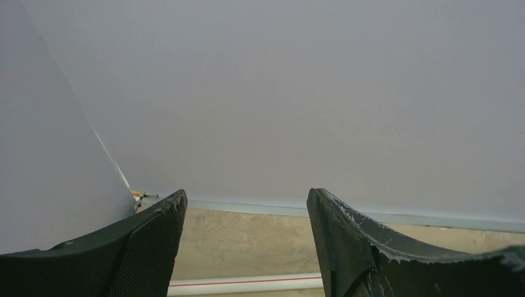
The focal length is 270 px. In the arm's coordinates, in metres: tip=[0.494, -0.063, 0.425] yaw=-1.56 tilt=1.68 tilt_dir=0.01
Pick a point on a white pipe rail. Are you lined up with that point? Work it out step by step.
White pipe rail: pixel (307, 281)
Where the gripper would land if lowered vertically: below the image
Error right in the image ≈ 0.078 m
Error up in the image ≈ 0.116 m
Image right, in the arm's axes = (cos(yaw), sin(yaw)) = (cos(-1.56), sin(-1.56)) = (0.011, -1.000)
Image up, in the arm's axes = (-sin(yaw), cos(yaw)) = (1.000, 0.011)
Move = error right × image right + error up × image up = 0.078 × (0.011, -1.000) + 0.116 × (1.000, 0.011) = (0.117, -0.077) m
Target = tip + move = (0.494, -0.063) + (0.117, -0.077) = (0.611, -0.140) m
Distance to move = √(0.117² + (-0.077)²) = 0.140 m
Lined up (within 0.02 m)? 0.140 ≥ 0.02, so no
